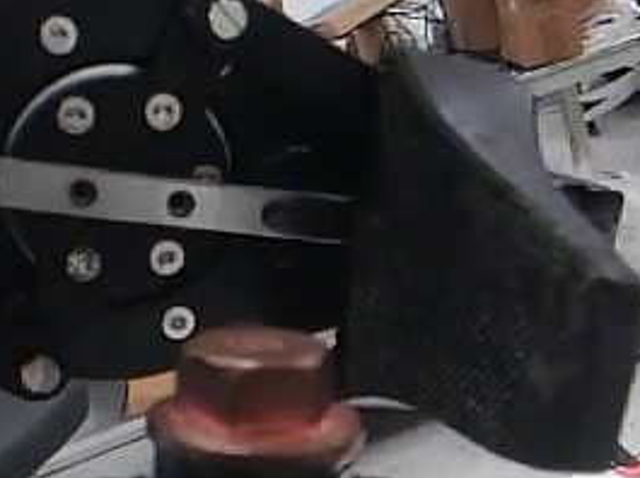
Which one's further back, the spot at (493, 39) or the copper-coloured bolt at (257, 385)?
The spot at (493, 39), it's more distant.
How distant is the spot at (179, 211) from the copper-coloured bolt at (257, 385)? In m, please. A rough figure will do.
0.09 m
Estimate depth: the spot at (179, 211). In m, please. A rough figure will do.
0.19 m from the camera.
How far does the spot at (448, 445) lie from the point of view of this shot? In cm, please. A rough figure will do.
The spot at (448, 445) sits about 241 cm away.
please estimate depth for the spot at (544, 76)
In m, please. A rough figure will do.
Depth: 2.43 m.
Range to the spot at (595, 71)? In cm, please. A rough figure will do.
Roughly 243 cm from the viewpoint.
